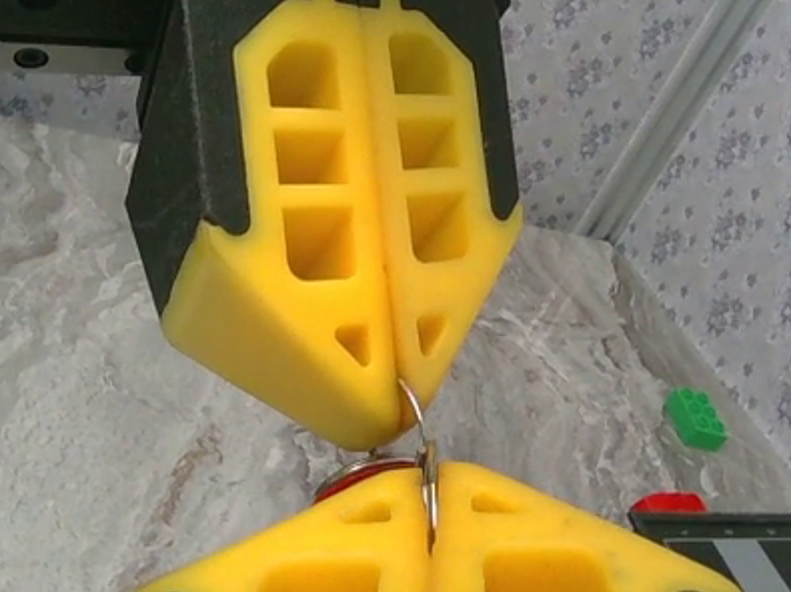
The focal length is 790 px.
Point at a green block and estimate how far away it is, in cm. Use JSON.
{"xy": [691, 413], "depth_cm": 63.9}
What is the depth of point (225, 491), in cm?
41.8
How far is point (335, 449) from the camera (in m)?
0.473
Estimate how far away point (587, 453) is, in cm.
57.1
